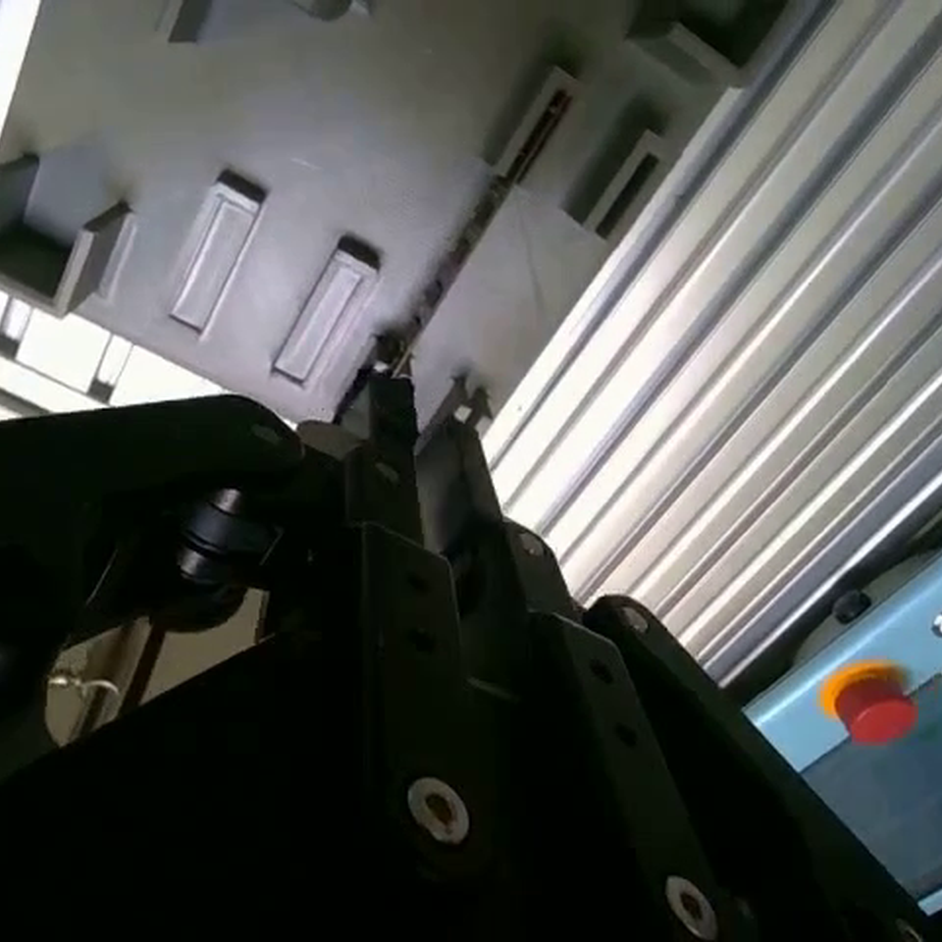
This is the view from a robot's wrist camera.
the red button at (876,695) grip opening - 2.8 cm.
the red button at (876,695) depth (from camera) - 33.1 cm.
